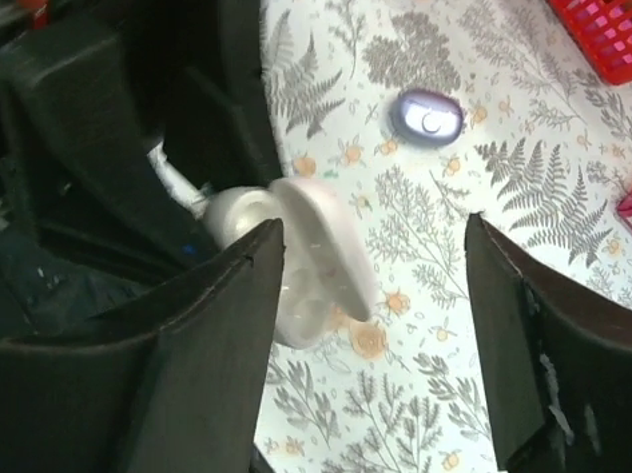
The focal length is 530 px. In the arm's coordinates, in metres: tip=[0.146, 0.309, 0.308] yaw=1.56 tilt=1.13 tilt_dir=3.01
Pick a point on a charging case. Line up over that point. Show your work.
Charging case: pixel (328, 274)
Spot straight below the gripper: (354, 240)
Gap right in the image ≈ -0.007 m
Gap up in the image ≈ -0.011 m
Image right, in the arm's axes = (cos(yaw), sin(yaw)) = (cos(1.56), sin(1.56)) = (0.011, 1.000)
Image up, in the arm's axes = (-sin(yaw), cos(yaw)) = (-1.000, 0.011)
Move = gap right × image right + gap up × image up = -0.007 × (0.011, 1.000) + (-0.011) × (-1.000, 0.011) = (0.011, -0.007) m
Goal = tip + move = (0.146, 0.309) + (0.011, -0.007) = (0.157, 0.302) m
Length of the move = √(0.011² + (-0.007)²) = 0.013 m
Lined up before the move (within 0.02 m)? 0.013 < 0.02, so yes
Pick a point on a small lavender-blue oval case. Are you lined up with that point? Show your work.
Small lavender-blue oval case: pixel (425, 116)
Spot straight below the gripper: (354, 240)
Gap right in the image ≈ 0.107 m
Gap up in the image ≈ 0.130 m
Image right, in the arm's axes = (cos(yaw), sin(yaw)) = (cos(1.56), sin(1.56)) = (0.011, 1.000)
Image up, in the arm's axes = (-sin(yaw), cos(yaw)) = (-1.000, 0.011)
Move = gap right × image right + gap up × image up = 0.107 × (0.011, 1.000) + 0.130 × (-1.000, 0.011) = (-0.129, 0.108) m
Goal = tip + move = (0.146, 0.309) + (-0.129, 0.108) = (0.017, 0.417) m
Length of the move = √((-0.129)² + 0.108²) = 0.168 m
Lined up (within 0.02 m)? 0.168 ≥ 0.02, so no
